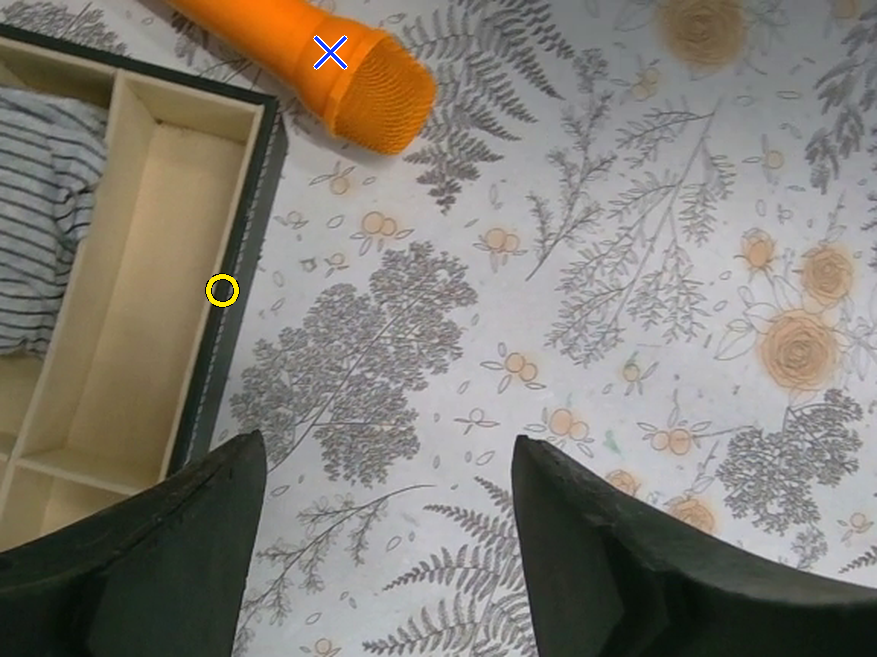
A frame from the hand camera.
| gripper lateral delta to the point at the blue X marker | left: 0.024 m |
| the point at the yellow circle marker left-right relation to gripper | left |
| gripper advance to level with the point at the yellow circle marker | 0.112 m |
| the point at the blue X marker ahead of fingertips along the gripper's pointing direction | 0.193 m |
